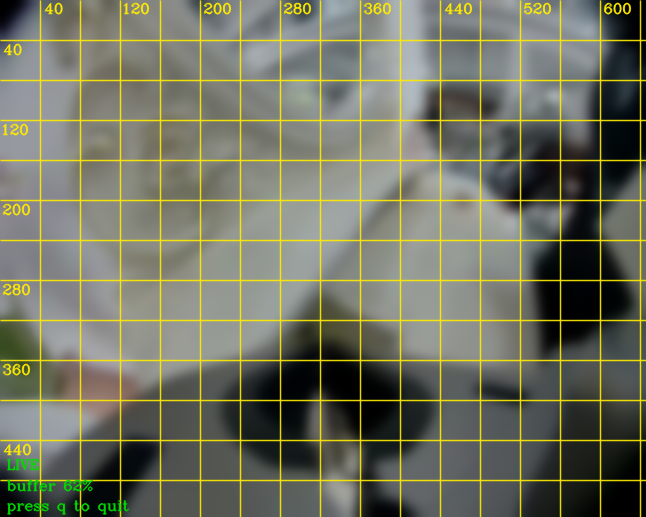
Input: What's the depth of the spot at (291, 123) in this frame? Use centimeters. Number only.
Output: 16.7
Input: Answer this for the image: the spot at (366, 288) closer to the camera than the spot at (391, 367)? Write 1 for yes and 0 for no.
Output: 0
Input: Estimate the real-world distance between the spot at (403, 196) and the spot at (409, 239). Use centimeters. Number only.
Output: 17.3
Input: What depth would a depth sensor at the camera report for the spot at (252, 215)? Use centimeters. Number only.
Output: 19.3
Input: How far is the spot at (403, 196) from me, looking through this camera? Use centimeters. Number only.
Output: 39.5
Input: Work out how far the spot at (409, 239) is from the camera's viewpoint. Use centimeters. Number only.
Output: 28.3
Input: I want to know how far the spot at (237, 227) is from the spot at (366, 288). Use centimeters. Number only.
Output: 18.1
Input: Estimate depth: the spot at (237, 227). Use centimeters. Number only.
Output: 18.2
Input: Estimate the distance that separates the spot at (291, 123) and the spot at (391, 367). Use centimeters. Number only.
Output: 24.2
